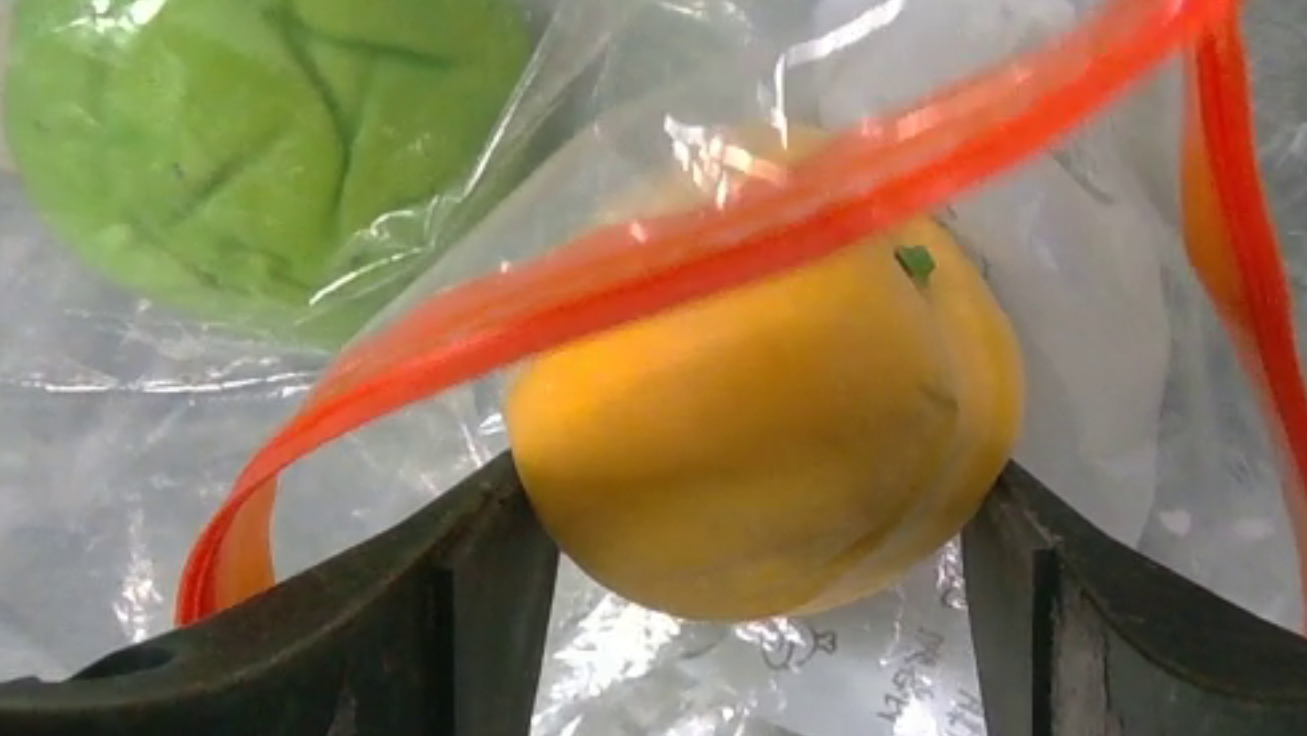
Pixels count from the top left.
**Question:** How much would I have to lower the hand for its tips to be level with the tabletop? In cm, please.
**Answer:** 2.3 cm

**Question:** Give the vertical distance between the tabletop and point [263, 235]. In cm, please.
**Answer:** 4.8 cm

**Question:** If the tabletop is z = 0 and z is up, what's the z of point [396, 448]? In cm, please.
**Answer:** 0.0 cm

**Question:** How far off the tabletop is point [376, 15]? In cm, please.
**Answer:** 4.1 cm

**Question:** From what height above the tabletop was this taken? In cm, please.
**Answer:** 16.6 cm

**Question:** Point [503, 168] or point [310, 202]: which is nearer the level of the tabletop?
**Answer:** point [503, 168]

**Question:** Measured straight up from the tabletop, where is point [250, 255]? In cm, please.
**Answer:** 4.8 cm

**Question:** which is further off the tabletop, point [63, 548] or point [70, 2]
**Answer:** point [70, 2]

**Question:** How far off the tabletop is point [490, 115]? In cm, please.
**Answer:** 2.7 cm

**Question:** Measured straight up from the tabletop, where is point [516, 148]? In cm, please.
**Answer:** 2.1 cm

